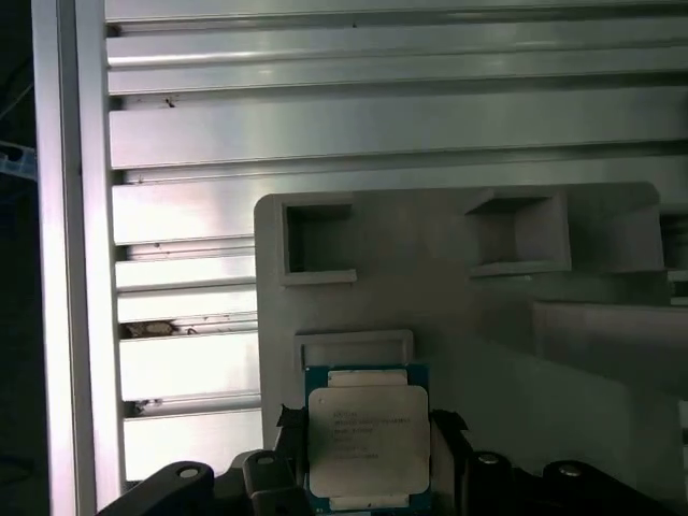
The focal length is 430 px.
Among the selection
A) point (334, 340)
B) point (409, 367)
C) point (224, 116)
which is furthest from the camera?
point (224, 116)

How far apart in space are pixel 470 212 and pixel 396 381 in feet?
0.337

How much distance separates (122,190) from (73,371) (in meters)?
0.095

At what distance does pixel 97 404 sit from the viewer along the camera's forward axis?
0.699 ft

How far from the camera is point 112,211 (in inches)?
8.65

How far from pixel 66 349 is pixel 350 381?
154 millimetres

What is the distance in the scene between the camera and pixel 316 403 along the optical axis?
5.90 inches

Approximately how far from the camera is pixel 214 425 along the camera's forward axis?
0.215 metres

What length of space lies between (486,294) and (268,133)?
14.1cm

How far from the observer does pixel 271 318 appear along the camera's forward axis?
0.213 meters

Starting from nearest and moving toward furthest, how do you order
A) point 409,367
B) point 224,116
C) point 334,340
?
point 409,367 < point 334,340 < point 224,116

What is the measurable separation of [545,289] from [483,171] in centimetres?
7.0

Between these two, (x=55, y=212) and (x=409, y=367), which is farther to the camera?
(x=55, y=212)

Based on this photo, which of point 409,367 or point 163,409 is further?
point 163,409

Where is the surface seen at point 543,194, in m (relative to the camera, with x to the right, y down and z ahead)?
(0.088, -0.031, 0.185)

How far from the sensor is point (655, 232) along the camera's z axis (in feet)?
0.607

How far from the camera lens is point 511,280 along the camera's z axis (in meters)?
0.220

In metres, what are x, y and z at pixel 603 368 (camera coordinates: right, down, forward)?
(0.105, 0.042, 0.170)

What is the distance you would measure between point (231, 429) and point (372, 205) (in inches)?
5.30

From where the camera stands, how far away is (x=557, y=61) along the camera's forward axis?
0.768 ft

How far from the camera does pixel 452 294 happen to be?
8.60 inches

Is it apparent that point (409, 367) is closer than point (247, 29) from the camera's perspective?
Yes

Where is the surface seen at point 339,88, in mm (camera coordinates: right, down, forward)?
(-2, -94, 228)
